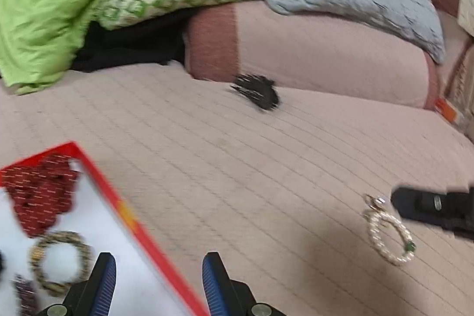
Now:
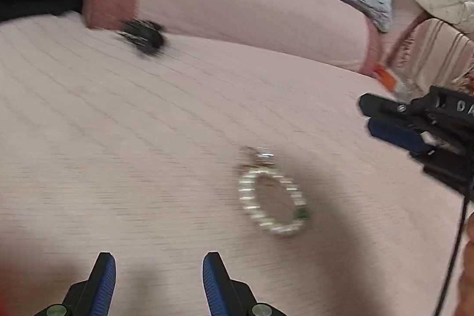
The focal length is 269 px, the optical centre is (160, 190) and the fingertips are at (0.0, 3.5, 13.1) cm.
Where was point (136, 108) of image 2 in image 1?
[275, 162]
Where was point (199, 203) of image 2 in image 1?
[346, 244]
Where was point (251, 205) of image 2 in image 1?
[379, 243]
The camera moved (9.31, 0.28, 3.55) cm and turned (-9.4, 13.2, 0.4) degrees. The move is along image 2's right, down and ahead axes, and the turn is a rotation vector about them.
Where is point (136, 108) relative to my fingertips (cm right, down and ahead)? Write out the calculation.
Match in image 1: (275, 162)
Lens distortion: too large to triangulate
Depth by eye: about 27.6 cm
Right of the camera: about -2.6 cm
Down from the camera: about -8.8 cm
From the fingertips = (right, down, depth) - fingertips = (-2.6, -8.8, 27.6) - (0.0, 3.5, 13.1) = (-2.6, -12.3, 14.5) cm
Between the fingers? no
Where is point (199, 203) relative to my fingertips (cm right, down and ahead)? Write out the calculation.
Match in image 1: (346, 244)
Lens distortion: too large to triangulate
Depth by eye: about 21.2 cm
Right of the camera = (x - centre x) * depth / focal length = (199 - 160) * 21.2 / 269 = 3.1 cm
Down from the camera = (y - centre y) * depth / focal length = (203 - 190) * 21.2 / 269 = 1.0 cm
From the fingertips = (right, down, depth) - fingertips = (3.1, 1.0, 21.2) - (0.0, 3.5, 13.1) = (3.1, -2.5, 8.1) cm
Between the fingers? no
